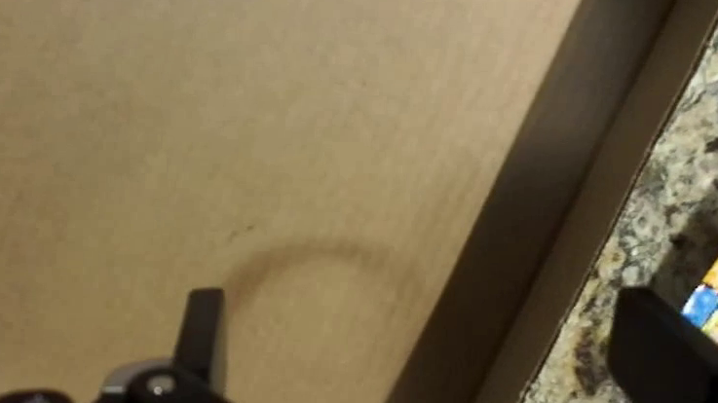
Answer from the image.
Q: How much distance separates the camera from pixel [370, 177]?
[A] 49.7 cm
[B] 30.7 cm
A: [B]
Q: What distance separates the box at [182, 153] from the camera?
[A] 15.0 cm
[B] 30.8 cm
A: [B]
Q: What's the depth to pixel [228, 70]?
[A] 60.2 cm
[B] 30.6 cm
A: [B]
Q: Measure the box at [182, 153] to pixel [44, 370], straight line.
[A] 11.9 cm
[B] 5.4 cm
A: [A]
